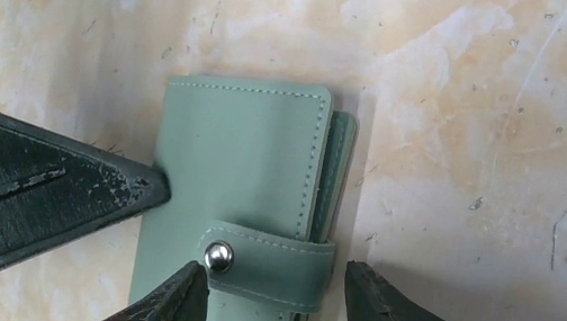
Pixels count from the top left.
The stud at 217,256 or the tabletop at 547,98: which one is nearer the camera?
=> the tabletop
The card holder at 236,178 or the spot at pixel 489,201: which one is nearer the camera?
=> the spot at pixel 489,201
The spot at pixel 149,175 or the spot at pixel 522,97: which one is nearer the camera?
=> the spot at pixel 522,97
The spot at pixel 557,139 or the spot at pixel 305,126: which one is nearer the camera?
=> the spot at pixel 557,139
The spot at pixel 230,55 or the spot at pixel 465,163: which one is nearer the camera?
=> the spot at pixel 465,163
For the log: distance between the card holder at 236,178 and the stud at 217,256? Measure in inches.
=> about 1.1 inches
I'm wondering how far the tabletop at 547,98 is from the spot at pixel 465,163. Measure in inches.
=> about 1.0 inches
